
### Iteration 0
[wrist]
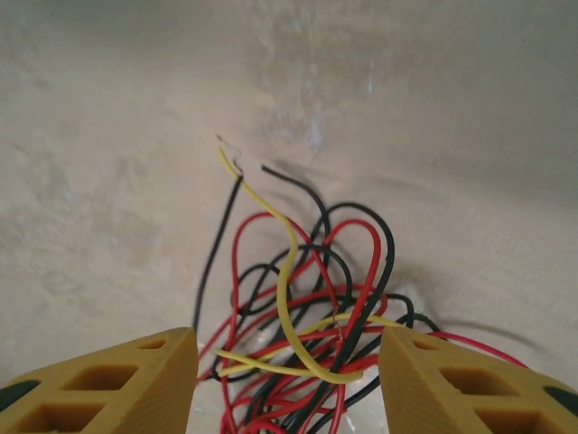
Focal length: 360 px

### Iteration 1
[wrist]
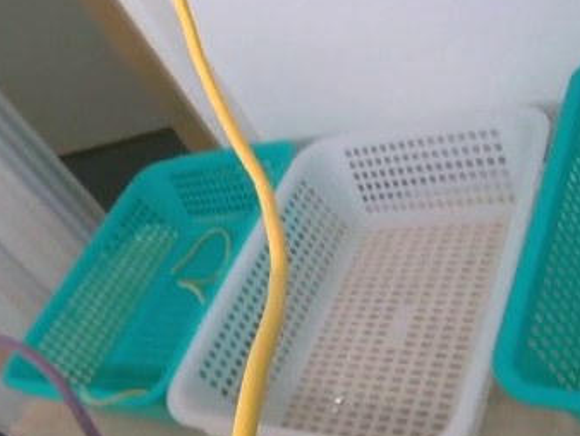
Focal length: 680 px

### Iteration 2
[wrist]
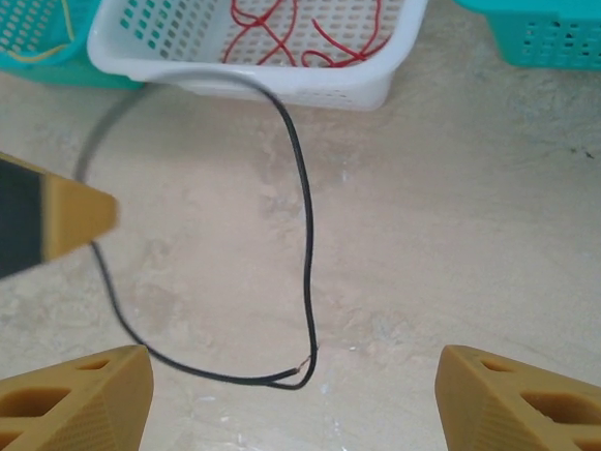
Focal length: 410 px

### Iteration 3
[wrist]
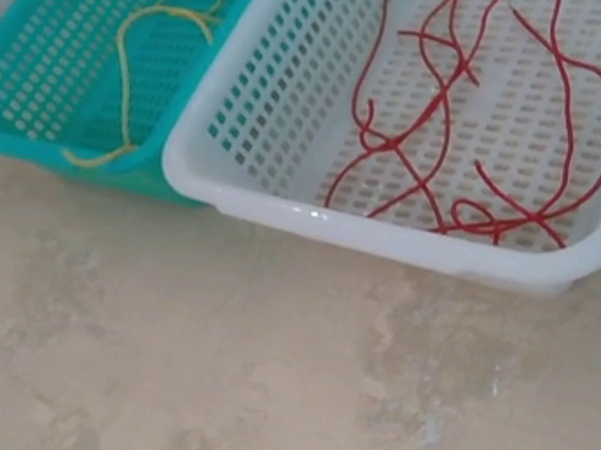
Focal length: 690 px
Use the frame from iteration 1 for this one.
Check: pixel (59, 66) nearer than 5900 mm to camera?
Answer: Yes.
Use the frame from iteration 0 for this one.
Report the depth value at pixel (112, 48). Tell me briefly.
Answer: Pixel (112, 48) sits 282 mm from the camera.
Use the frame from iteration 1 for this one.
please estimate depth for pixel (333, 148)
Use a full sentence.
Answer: The estimated depth of pixel (333, 148) from the camera is 732 mm.
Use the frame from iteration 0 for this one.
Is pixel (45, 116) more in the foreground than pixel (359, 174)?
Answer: No.
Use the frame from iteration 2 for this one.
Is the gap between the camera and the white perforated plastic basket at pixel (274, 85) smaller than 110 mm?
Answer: No.
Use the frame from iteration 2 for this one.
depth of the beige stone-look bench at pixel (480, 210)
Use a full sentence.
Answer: The range from the camera to the beige stone-look bench at pixel (480, 210) is 288 mm.
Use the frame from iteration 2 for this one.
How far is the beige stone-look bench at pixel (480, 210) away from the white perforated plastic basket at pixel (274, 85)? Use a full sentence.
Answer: As the crow flies, the beige stone-look bench at pixel (480, 210) to the white perforated plastic basket at pixel (274, 85) is 166 mm.
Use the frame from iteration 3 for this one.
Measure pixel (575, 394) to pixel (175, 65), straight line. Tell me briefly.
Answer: The distance from pixel (575, 394) to pixel (175, 65) is 446 mm.
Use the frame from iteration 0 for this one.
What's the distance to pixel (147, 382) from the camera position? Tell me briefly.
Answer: From the lens, pixel (147, 382) is about 65 mm away.
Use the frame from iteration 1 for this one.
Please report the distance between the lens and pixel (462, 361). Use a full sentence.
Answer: Relative to the camera, pixel (462, 361) sits at a depth of 575 mm.
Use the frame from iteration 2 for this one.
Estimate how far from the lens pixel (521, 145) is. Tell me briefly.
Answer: Measured from the camera, pixel (521, 145) is 288 mm away.
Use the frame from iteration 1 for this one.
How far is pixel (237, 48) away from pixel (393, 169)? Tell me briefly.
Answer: The 3D distance between pixel (237, 48) and pixel (393, 169) comes to 247 mm.
